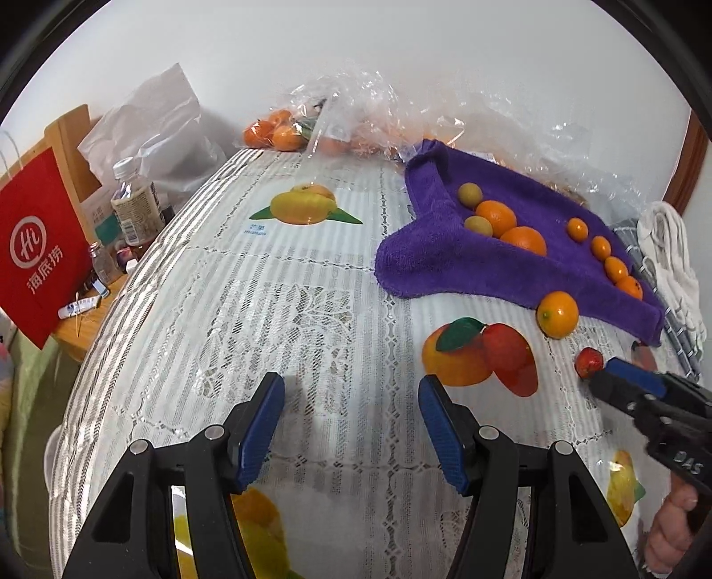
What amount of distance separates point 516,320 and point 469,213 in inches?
4.92

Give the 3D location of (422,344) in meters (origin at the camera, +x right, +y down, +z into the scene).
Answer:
(0.039, 0.020, 0.147)

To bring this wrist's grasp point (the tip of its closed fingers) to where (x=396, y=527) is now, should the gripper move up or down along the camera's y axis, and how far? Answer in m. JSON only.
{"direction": "down", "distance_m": 0.056}

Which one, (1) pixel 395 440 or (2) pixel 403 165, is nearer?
(1) pixel 395 440

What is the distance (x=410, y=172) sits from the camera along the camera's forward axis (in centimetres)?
23.1

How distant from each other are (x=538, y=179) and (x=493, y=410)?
0.368m

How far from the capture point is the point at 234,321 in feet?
0.458

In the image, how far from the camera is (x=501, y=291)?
0.175 meters

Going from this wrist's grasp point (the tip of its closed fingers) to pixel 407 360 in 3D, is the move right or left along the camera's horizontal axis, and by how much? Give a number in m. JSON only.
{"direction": "right", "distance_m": 0.029}

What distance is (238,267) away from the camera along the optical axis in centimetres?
16.5

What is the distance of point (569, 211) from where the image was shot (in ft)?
0.970

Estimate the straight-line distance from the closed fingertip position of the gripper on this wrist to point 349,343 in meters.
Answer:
0.021

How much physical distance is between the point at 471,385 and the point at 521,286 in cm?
8.7

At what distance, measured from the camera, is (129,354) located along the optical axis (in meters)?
0.114

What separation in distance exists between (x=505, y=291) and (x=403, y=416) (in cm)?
11.9

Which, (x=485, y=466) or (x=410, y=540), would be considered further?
(x=410, y=540)

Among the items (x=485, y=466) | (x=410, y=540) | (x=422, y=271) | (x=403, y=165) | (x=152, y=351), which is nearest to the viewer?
(x=485, y=466)

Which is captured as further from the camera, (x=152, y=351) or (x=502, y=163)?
(x=502, y=163)

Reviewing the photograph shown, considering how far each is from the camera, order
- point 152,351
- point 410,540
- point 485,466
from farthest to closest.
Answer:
point 152,351 → point 410,540 → point 485,466

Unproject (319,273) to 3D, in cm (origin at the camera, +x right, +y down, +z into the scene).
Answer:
(-2.0, -2.3, 17.0)

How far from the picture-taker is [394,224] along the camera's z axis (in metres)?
0.213

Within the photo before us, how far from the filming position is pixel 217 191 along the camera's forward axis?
22.2cm

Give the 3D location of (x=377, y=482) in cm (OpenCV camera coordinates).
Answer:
(1.1, 7.4, 10.0)

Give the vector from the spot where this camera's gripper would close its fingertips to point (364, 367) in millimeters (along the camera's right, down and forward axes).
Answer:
(6, -6, 4)

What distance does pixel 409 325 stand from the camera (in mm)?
154

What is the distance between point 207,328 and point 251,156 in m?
0.247

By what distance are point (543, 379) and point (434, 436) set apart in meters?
0.105
